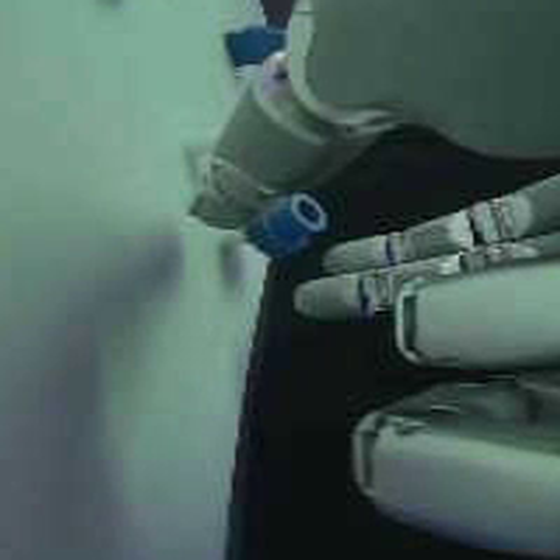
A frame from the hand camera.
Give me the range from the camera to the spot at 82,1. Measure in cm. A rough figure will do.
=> 8 centimeters
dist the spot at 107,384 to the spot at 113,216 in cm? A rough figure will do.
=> 4 centimeters
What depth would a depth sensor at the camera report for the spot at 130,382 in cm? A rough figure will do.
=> 10 centimeters
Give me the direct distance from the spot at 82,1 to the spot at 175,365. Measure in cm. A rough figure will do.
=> 11 centimeters
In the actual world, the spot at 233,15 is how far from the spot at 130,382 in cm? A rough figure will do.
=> 18 centimeters
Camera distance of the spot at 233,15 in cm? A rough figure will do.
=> 17 centimeters
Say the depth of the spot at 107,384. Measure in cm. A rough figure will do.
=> 9 centimeters
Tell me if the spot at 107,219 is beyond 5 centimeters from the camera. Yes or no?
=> yes
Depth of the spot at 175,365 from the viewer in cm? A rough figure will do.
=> 12 centimeters
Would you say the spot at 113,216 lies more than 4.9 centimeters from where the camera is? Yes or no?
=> yes
